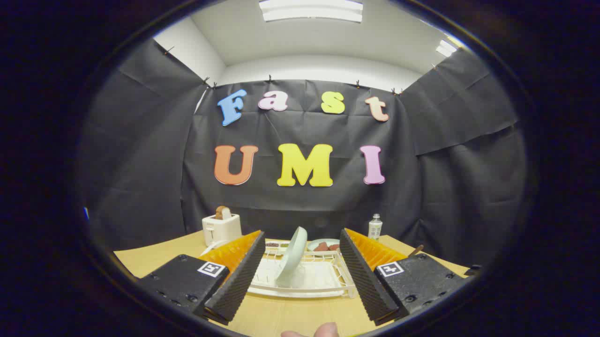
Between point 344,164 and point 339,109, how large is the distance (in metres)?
0.504

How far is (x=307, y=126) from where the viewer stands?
1.006 metres

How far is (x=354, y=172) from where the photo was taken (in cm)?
95.1

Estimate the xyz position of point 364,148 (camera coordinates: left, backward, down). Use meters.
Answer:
(-0.420, -0.981, -0.191)

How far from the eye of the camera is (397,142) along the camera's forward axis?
38.44 inches

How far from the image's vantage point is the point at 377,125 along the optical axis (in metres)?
1.020

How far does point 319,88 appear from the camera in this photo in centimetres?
107.4

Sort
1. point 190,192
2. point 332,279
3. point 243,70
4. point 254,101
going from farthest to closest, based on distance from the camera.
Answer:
point 243,70 → point 254,101 → point 190,192 → point 332,279

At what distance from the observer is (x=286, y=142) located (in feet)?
3.200

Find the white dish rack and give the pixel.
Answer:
[328, 286]

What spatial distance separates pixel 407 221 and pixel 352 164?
65.0 centimetres

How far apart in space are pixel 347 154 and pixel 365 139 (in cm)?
20.0

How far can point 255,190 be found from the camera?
90.2 centimetres

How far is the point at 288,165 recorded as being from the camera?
3.115 feet

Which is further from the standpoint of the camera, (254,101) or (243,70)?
(243,70)

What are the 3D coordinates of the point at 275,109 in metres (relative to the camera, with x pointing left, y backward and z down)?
(0.209, -1.009, -0.525)

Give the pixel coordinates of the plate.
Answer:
[291, 256]

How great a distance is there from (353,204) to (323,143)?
502 mm

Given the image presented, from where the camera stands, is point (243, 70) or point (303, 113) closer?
point (303, 113)
